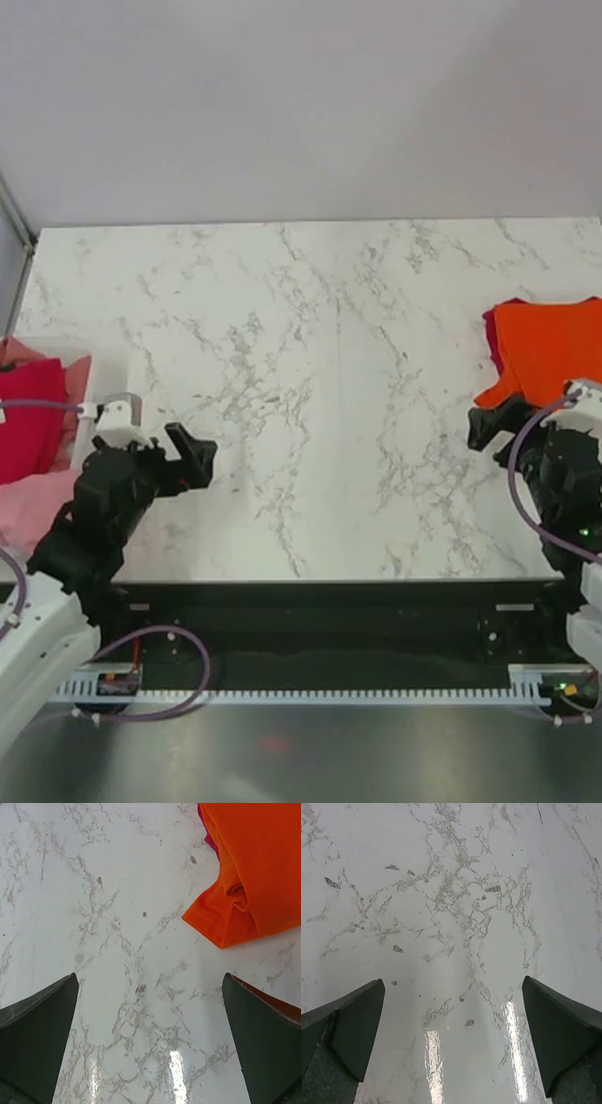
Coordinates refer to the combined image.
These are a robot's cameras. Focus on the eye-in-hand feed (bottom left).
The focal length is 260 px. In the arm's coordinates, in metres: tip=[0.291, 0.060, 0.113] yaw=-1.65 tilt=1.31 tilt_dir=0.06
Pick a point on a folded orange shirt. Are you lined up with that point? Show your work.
Folded orange shirt: at (287, 852)
Going straight down, the gripper lands at: (200, 1008)
Gap right in the picture: about 0.088 m
Gap up in the picture: about 0.089 m
Picture right, in the arm's axes = (cos(yaw), sin(yaw)) = (cos(-1.65), sin(-1.65)) = (-0.079, -0.997)
Picture up, in the arm's axes = (-sin(yaw), cos(yaw)) = (0.997, -0.079)
Move = gap right * picture right + gap up * picture up = 0.088 * (-0.079, -0.997) + 0.089 * (0.997, -0.079) = (0.082, -0.095) m
Goal = tip + move = (0.291, 0.060) + (0.082, -0.095) = (0.373, -0.035) m
Distance to move = sqrt(0.082^2 + (-0.095)^2) = 0.125 m
Lined up (within 0.02 m)? 0.125 >= 0.02, so no
